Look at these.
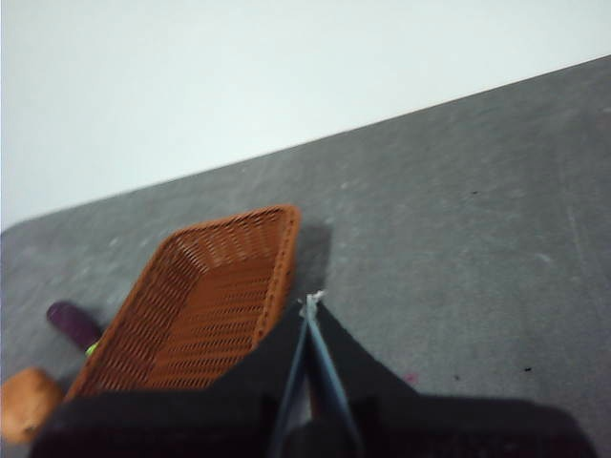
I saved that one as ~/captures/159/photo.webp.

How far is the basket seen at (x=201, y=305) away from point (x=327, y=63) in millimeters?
Estimated: 431 millimetres.

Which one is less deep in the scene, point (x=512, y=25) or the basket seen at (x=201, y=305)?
The basket seen at (x=201, y=305) is closest.

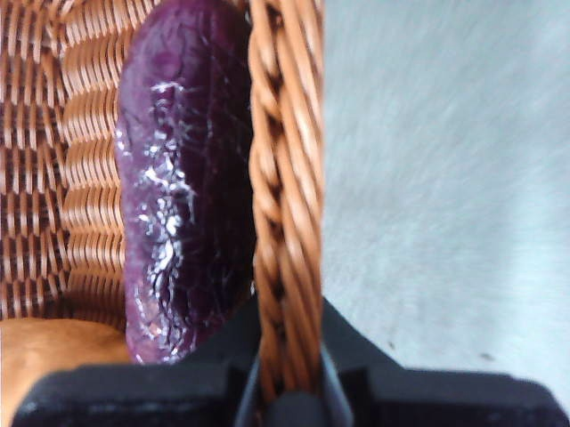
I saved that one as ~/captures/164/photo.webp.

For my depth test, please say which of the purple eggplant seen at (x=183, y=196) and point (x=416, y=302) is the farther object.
Point (x=416, y=302), by depth.

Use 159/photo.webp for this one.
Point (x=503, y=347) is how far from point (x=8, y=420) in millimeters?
Approximately 452 millimetres.

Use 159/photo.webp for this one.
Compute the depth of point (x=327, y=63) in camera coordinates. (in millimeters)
Somewhere near 692 millimetres.

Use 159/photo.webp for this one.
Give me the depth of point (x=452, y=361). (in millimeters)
Somewhere near 353 millimetres.

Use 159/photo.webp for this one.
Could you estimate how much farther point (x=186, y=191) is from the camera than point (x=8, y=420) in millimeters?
393 millimetres.

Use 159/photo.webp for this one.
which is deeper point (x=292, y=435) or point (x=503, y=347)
Point (x=503, y=347), by depth.

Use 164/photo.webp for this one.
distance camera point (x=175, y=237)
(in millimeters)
I'd estimate 125 millimetres.

